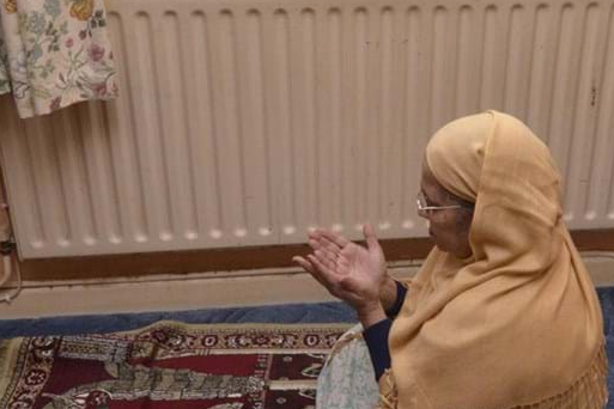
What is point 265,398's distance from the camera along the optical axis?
1.71 m

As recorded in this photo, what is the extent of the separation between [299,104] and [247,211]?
28cm

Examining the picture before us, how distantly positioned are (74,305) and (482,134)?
1.23 metres

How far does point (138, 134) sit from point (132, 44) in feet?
0.66

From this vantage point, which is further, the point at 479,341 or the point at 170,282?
the point at 170,282

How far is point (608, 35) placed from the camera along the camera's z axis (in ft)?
6.09

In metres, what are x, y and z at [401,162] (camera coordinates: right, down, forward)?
(0.21, -0.10, 1.92)

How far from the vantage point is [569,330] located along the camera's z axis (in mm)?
1231

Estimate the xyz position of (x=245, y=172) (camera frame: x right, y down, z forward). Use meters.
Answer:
(-0.14, -0.07, 1.89)

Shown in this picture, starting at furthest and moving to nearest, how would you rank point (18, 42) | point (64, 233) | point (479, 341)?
point (64, 233) → point (18, 42) → point (479, 341)

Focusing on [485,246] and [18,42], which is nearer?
[485,246]

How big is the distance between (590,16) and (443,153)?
31.0 inches

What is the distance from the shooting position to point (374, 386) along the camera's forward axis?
61.3 inches

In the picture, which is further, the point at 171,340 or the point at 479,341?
the point at 171,340

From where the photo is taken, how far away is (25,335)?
1.94 meters

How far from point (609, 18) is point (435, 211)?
827 mm

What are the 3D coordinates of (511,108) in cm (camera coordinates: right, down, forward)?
(45, -21, 190)

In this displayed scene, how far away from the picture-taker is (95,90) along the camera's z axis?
166 centimetres

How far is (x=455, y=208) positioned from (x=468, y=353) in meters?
0.21

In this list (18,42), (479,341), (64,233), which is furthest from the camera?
(64,233)

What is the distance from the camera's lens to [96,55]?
1.65 m

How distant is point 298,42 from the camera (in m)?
1.78

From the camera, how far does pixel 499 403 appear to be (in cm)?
122
